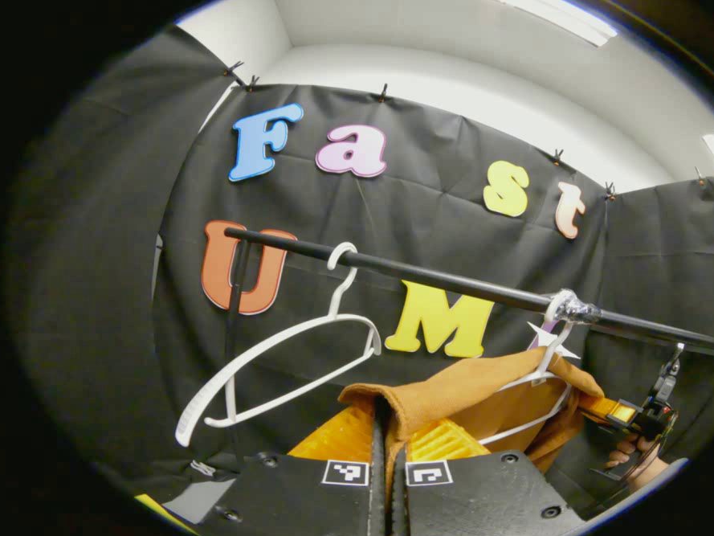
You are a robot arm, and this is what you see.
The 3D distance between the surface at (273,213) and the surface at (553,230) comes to 908 millimeters.
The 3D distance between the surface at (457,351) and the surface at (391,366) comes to 202 millimeters.
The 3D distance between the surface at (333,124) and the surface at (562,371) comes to 848 millimeters.
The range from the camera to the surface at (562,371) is 156 millimeters.
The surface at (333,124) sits 682 millimeters from the camera.
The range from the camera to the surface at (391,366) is 676 millimeters.
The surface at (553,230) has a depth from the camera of 690 millimeters.
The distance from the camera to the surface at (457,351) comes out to 677 millimeters.
